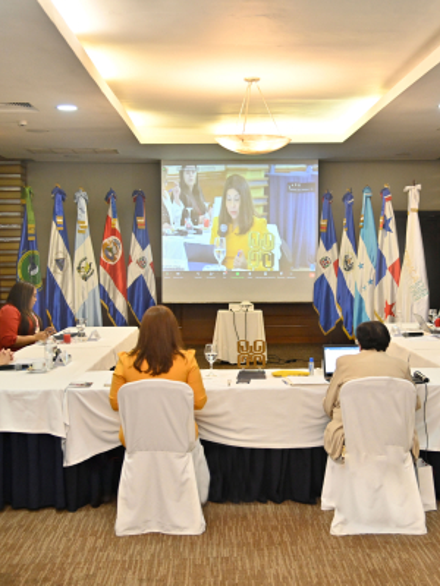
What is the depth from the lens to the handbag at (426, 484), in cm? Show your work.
Opposite edges: (422, 458), (428, 511)
Actual span across the view ≈ 30.2 cm
Span in pixels = √((428 - 422)² + (511 - 458)²) = 53 px
Focal length ≈ 630 px
Distance from the camera = focal length · actual span / span in pixels = 630 · 30.2 / 53 = 359.0 cm
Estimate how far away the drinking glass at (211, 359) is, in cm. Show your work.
Opposite edges: (205, 344), (213, 369)
Actual span across the view ≈ 17.1 cm
Span in pixels = √((213 - 205)² + (369 - 344)²) = 26 px
Distance from the camera = focal length · actual span / span in pixels = 630 · 17.1 / 26 = 414.3 cm
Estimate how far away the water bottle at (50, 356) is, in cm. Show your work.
Opposite edges: (50, 338), (48, 371)
Actual span across the view ≈ 22.7 cm
Span in pixels = √((50 - 48)² + (371 - 338)²) = 33 px
Distance from the camera = focal length · actual span / span in pixels = 630 · 22.7 / 33 = 433.4 cm
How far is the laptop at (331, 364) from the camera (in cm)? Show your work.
Opposite edges: (322, 351), (359, 351)
Actual span across the view ≈ 23.9 cm
Span in pixels = 359 - 322 = 37 px
Distance from the camera = focal length · actual span / span in pixels = 630 · 23.9 / 37 = 406.9 cm
